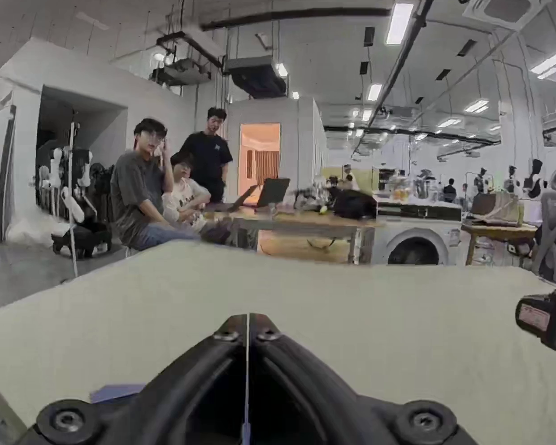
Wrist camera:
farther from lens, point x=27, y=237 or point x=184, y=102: point x=184, y=102
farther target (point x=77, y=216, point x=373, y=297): point x=77, y=216
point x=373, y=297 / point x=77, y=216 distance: 288 centimetres
